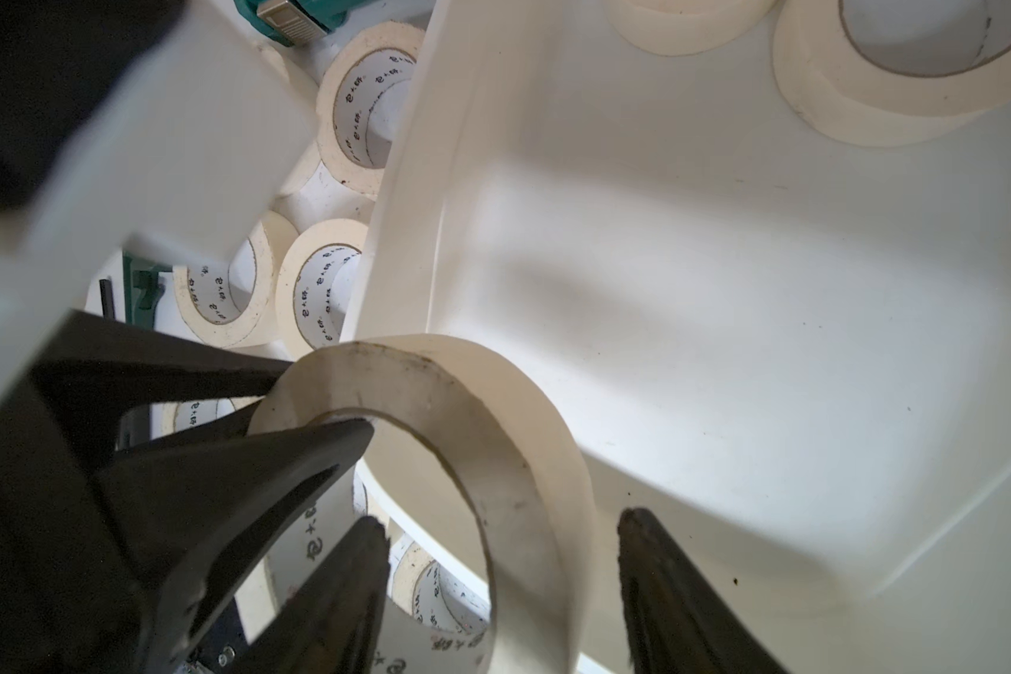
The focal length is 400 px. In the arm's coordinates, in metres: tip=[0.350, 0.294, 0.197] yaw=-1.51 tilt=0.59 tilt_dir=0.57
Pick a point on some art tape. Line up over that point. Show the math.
Art tape: pixel (363, 91)
Where the gripper would land: (496, 539)
Gap right in the picture: about -0.153 m
Gap up in the picture: about 0.214 m
Picture right, in the arm's axes = (cos(yaw), sin(yaw)) = (cos(-1.51), sin(-1.51)) = (0.061, -0.998)
Picture up, in the arm's axes = (-sin(yaw), cos(yaw)) = (0.998, 0.061)
Move = gap right * picture right + gap up * picture up = -0.153 * (0.061, -0.998) + 0.214 * (0.998, 0.061) = (0.204, 0.166) m
Target = tip + move = (0.350, 0.294) + (0.204, 0.166) = (0.554, 0.460) m
Length of the move = sqrt(0.204^2 + 0.166^2) = 0.263 m
Lined up to begin with (within 0.02 m)? 0.263 >= 0.02, so no
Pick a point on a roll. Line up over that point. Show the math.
Roll: pixel (678, 9)
Where the gripper would land: (496, 539)
Gap right in the picture: about 0.059 m
Gap up in the picture: about 0.214 m
Picture right, in the arm's axes = (cos(yaw), sin(yaw)) = (cos(-1.51), sin(-1.51)) = (0.061, -0.998)
Picture up, in the arm's axes = (-sin(yaw), cos(yaw)) = (0.998, 0.061)
Move = gap right * picture right + gap up * picture up = 0.059 * (0.061, -0.998) + 0.214 * (0.998, 0.061) = (0.217, -0.046) m
Target = tip + move = (0.350, 0.294) + (0.217, -0.046) = (0.567, 0.248) m
Length of the move = sqrt(0.217^2 + (-0.046)^2) = 0.222 m
Lined up to begin with (within 0.02 m)? 0.222 >= 0.02, so no
